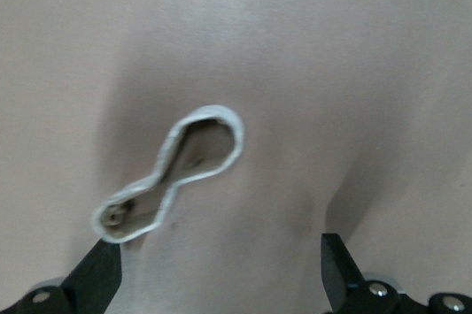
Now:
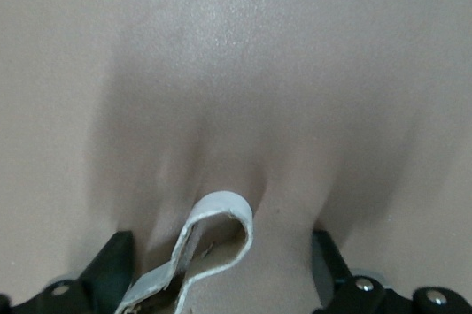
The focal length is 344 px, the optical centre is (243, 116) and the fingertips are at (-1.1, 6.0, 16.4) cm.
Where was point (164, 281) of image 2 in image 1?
[150, 182]
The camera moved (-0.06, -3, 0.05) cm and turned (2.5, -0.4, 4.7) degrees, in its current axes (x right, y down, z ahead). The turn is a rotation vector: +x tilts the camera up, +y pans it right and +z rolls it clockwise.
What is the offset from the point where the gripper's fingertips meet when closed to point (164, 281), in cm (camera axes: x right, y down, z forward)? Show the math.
Same point in image 1: (150, 182)
Lens distortion: small
Without the rotation = (150, 182) rotated by (-2.5, 0.4, -4.7) degrees = (158, 205)
Shift in y = 205 − 281 = -76 px
Pixels from centre = 205 − 116 = 89 px
Depth = (focal length × move down − pixels from centre × move ahead) / shift = (344 × (-3) − 89 × 0.05) / (-76) = (-1032 − 4.45) / (-76) = -1036.45 / (-76) = 13.6 cm
Right of the camera = (x − centre x) × depth / focal length = (164 − 243) × 13.6 / 344 = -3.1 cm
Down from the camera = (y − centre y) × depth / focal length = (281 − 116) × 13.6 / 344 = 6.5 cm
Offset = (right, down, depth) − fingertips = (-3.1, 6.5, 13.6) − (-1.1, 6.0, 16.4) = (-2.0, 0.5, -2.8) cm
If I closed now, would that point be between the fingertips? maybe
